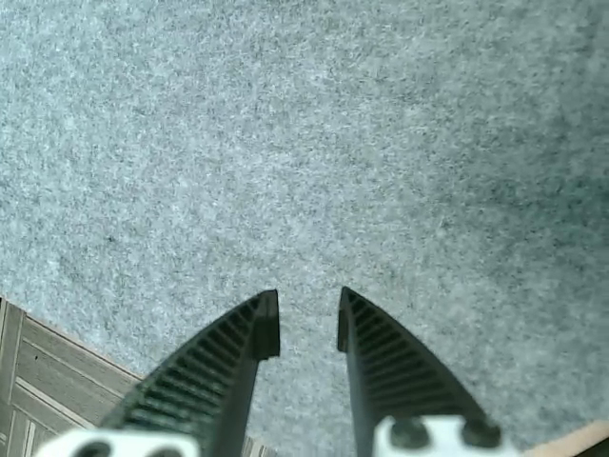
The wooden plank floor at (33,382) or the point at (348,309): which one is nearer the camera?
point at (348,309)
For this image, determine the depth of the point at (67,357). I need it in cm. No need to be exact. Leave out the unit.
132
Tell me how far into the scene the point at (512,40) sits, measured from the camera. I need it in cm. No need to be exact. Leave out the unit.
18
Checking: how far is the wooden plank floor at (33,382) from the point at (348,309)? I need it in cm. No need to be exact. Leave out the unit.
162
